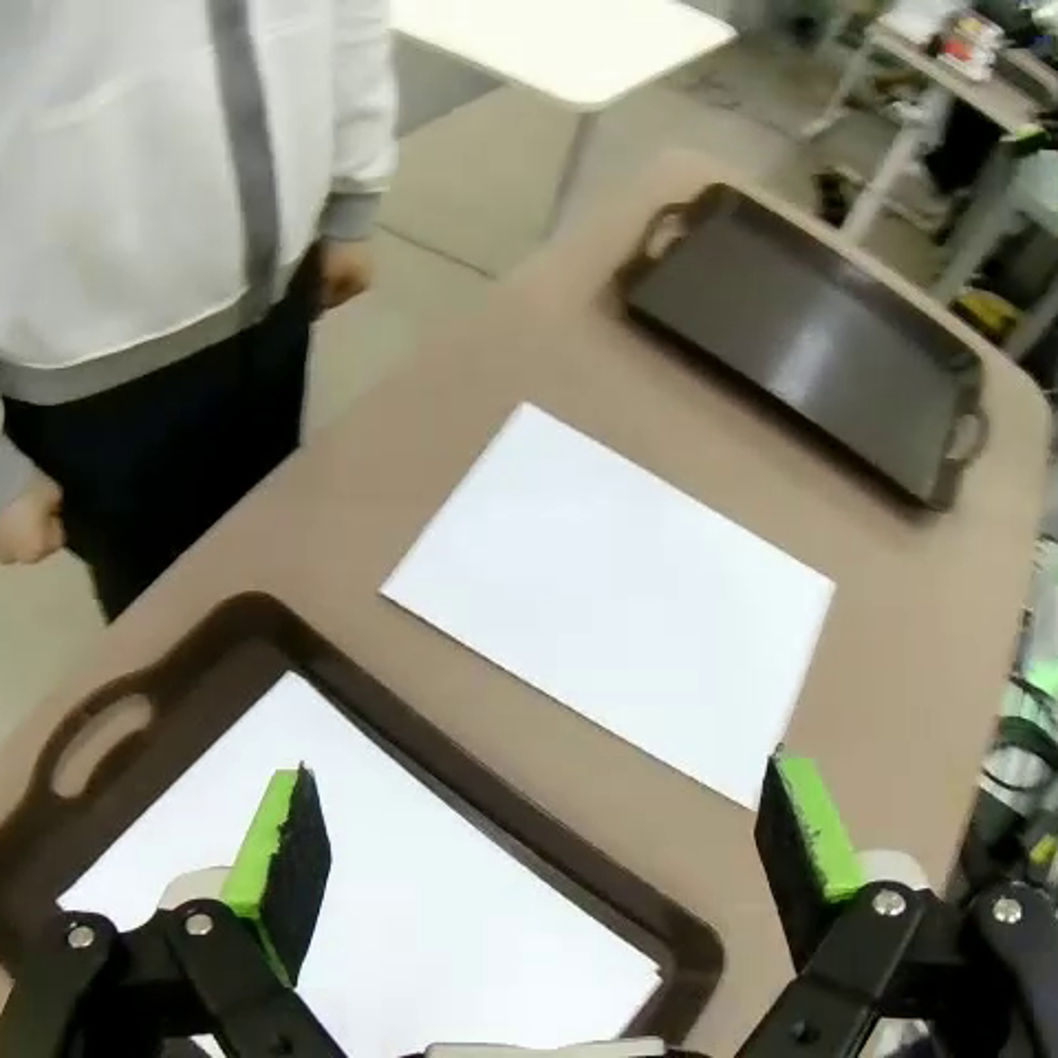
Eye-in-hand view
The depth of the paper at column 563, row 563 is 22.8 in.
The length of the paper at column 563, row 563 is about 11.9 in.
The distance between the lens and the dark brown rectangular handled tray at column 250, row 640 is 19.3 in.
